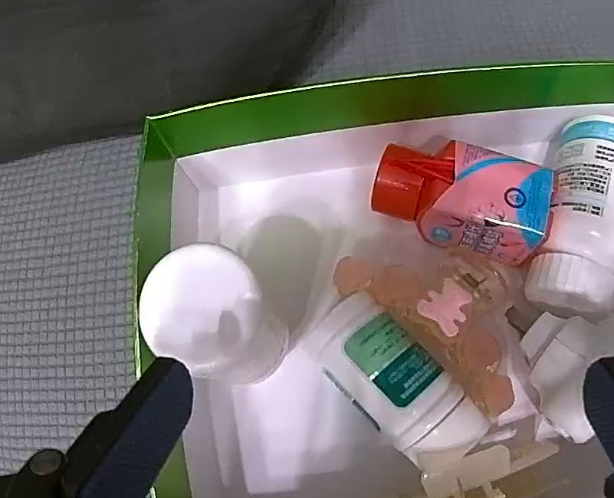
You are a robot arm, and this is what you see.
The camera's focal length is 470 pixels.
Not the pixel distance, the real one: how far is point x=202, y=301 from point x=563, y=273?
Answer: 0.144 metres
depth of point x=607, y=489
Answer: 0.086 metres
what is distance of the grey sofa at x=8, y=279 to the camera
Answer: 0.257 metres
